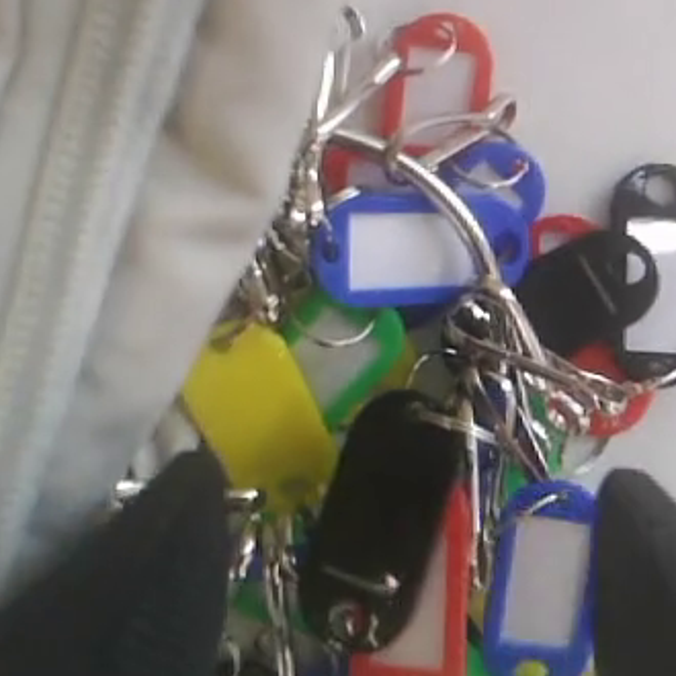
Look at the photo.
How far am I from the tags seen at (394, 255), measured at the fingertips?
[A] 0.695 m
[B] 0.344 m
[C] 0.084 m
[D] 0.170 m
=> [C]
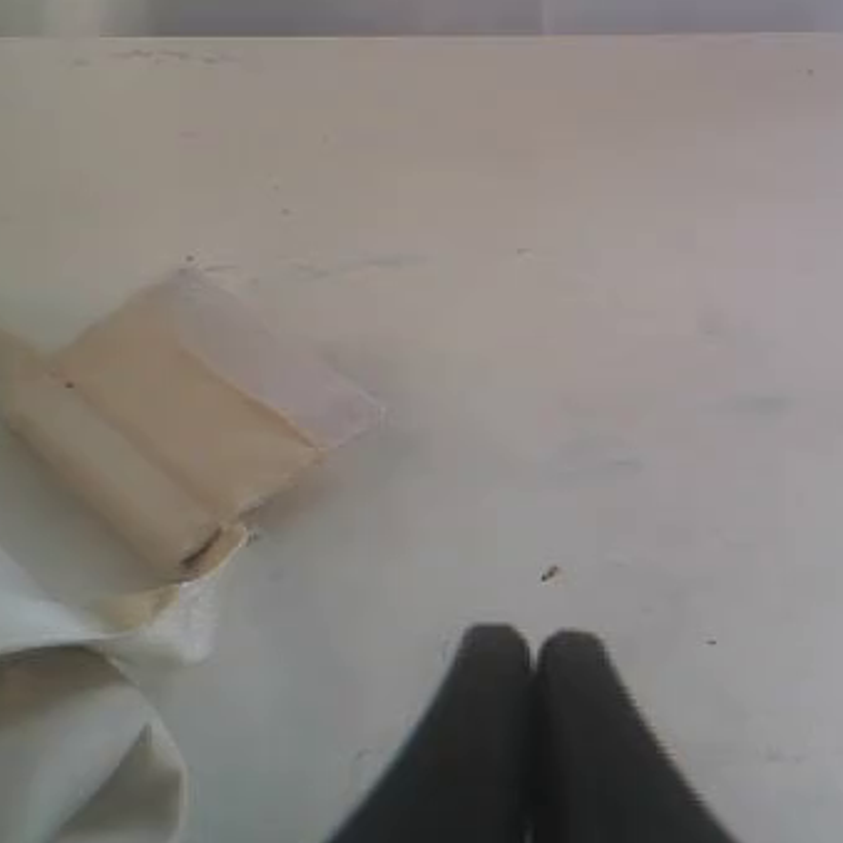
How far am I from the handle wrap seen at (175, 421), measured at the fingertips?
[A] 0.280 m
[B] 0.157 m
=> [A]
